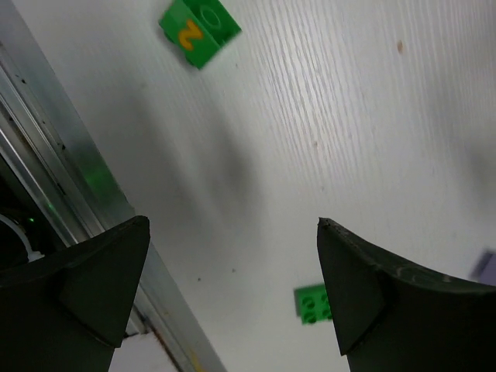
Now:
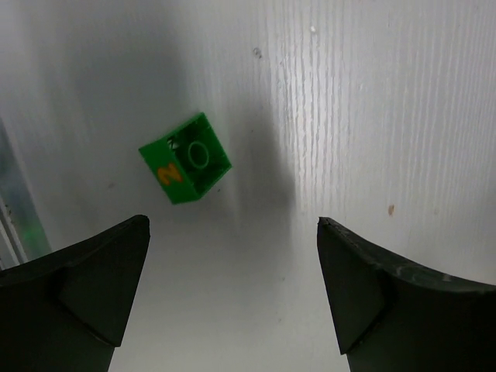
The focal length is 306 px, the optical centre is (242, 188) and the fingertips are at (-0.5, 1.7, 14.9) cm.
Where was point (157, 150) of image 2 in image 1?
[174, 11]
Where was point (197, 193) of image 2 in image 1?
[218, 45]
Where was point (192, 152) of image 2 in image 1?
[204, 14]
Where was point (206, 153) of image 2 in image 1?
[217, 19]
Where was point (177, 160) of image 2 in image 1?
[193, 13]
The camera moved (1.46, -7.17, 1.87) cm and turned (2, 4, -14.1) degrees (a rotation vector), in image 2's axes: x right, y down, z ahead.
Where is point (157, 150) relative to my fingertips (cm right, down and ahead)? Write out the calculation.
Same point in image 1: (174, 11)
Lens distortion: small
Corrected for the turn = (174, 11) rotated by (-2, -4, 14.1) degrees = (197, 9)
Disparity in y = 9 − 150 = -141 px
Pixels from centre = 9 − 188 = -179 px
Depth = (focal length × move down − pixels from centre × move ahead) ÷ disparity = (306 × (-7.17) − (-179) × 1.87) ÷ (-141) = (-2194.02 − (-334.73)) ÷ (-141) = -1859.29 ÷ (-141) = 13.2 cm
Right of the camera = (x − centre x) × depth ÷ focal length = (157 − 242) × 13.2 ÷ 306 = -3.7 cm
Down from the camera = (y − centre y) × depth ÷ focal length = (150 − 188) × 13.2 ÷ 306 = -1.6 cm
Offset = (right, down, depth) − fingertips = (-3.7, -1.6, 13.2) − (-0.5, 1.7, 14.9) = (-3.2, -3.3, -1.7) cm
Between the fingers? no
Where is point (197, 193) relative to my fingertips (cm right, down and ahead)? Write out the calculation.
Same point in image 1: (218, 45)
Lens distortion: small
Corrected for the turn = (218, 45) rotated by (-2, -4, 14.1) degrees = (231, 53)
Disparity in y = 53 − 193 = -140 px
Pixels from centre = 53 − 188 = -135 px
Depth = (focal length × move down − pixels from centre × move ahead) ÷ disparity = (306 × (-7.17) − (-135) × 1.87) ÷ (-140) = (-2194.02 − (-252.45)) ÷ (-140) = -1941.57 ÷ (-140) = 13.9 cm
Right of the camera = (x − centre x) × depth ÷ focal length = (197 − 242) × 13.9 ÷ 306 = -2.0 cm
Down from the camera = (y − centre y) × depth ÷ focal length = (193 − 188) × 13.9 ÷ 306 = 0.2 cm
Offset = (right, down, depth) − fingertips = (-2.0, 0.2, 13.9) − (-0.5, 1.7, 14.9) = (-1.5, -1.5, -1.0) cm
Between the fingers? maybe
